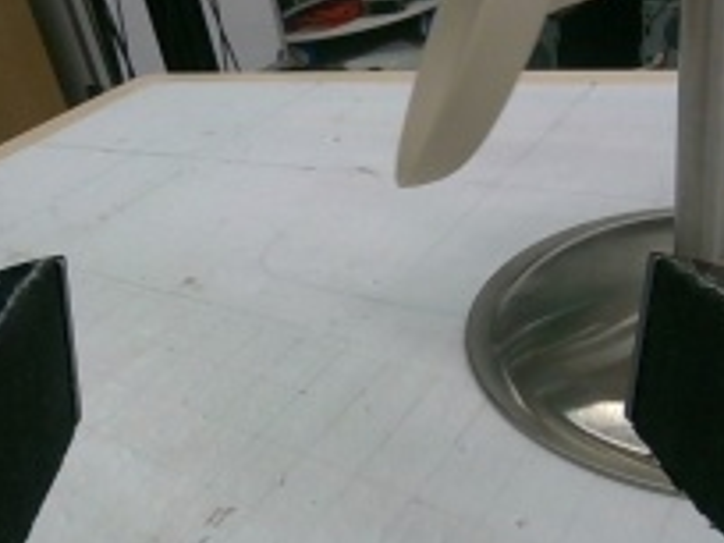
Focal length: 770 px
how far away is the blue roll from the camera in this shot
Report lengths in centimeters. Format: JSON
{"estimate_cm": null}
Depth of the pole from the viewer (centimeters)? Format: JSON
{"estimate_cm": 20.4}
